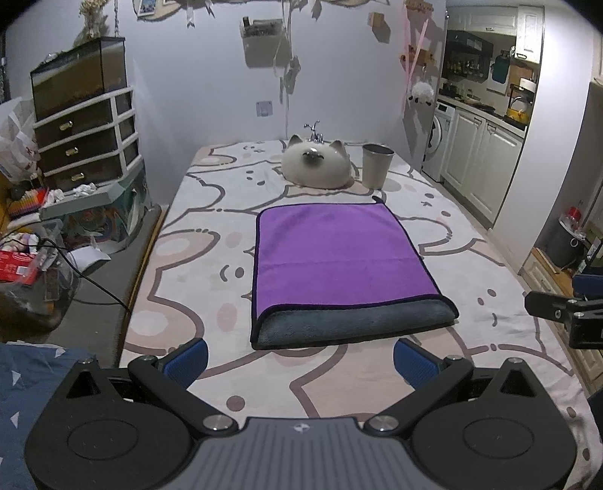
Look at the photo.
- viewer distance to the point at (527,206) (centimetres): 142.8
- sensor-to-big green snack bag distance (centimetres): not visible
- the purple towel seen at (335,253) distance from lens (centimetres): 48.1
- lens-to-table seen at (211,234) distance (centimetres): 51.5
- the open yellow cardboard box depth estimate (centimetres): not found
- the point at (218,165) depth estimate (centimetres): 76.8
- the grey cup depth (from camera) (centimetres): 63.2
